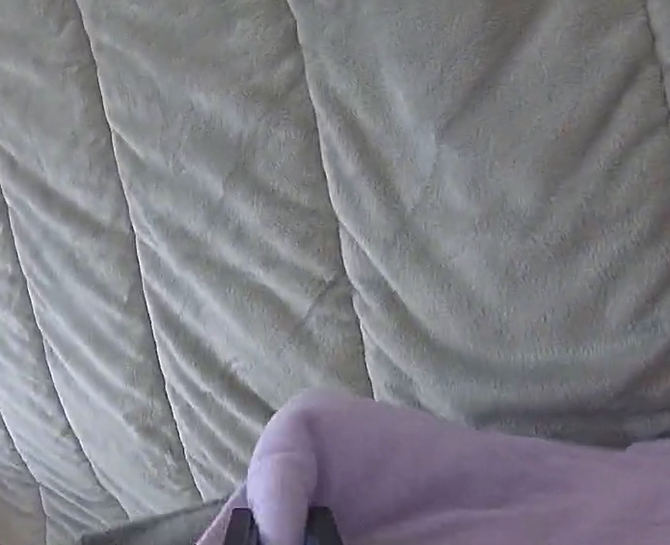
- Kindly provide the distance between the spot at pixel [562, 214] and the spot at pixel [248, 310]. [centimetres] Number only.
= 14.7
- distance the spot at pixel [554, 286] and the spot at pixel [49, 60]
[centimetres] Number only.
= 28.2
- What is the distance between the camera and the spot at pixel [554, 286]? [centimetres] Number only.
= 21.6
